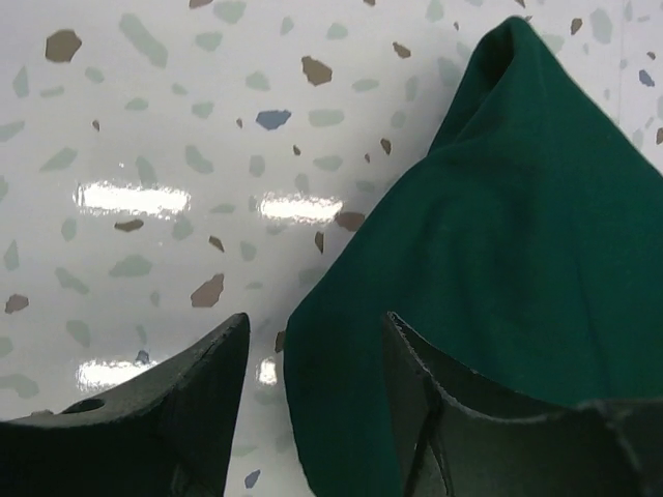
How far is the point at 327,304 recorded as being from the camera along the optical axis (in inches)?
7.09

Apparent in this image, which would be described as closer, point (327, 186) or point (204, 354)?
point (204, 354)

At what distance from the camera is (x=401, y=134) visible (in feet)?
0.803

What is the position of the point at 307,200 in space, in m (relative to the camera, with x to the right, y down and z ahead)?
(-0.018, -0.030, 0.232)

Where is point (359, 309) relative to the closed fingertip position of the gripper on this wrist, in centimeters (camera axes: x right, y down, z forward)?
(1.8, 0.1, 3.0)

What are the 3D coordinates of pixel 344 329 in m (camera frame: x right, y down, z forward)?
(0.003, 0.034, 0.178)

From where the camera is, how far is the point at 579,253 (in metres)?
0.200

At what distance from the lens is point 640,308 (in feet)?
0.695

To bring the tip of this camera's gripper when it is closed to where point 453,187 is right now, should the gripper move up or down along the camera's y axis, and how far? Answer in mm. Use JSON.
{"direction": "up", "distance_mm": 54}

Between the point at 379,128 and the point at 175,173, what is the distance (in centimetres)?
11.9

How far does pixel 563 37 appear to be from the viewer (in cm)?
27.2

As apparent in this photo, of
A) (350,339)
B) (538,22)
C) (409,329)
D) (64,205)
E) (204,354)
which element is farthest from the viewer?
(538,22)

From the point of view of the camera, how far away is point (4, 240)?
0.647 feet

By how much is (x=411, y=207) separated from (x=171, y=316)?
0.138 metres

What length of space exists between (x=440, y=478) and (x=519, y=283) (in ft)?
0.462

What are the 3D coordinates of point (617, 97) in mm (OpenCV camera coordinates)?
(198, -109, 282)

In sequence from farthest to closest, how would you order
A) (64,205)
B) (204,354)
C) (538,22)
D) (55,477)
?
(538,22)
(64,205)
(204,354)
(55,477)

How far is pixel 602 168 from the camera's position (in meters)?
0.208

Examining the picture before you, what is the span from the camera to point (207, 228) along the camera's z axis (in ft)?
0.719

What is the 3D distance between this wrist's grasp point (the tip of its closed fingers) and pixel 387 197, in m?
0.072

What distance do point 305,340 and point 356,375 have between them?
0.028m

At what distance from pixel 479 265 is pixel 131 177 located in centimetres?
18.2

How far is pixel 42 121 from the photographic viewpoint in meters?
0.201

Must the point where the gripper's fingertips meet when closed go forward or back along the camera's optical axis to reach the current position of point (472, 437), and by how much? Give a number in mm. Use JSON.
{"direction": "back", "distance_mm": 93}

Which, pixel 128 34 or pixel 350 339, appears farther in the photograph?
pixel 128 34

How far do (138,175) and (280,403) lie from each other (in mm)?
146

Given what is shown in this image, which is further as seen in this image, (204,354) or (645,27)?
(645,27)
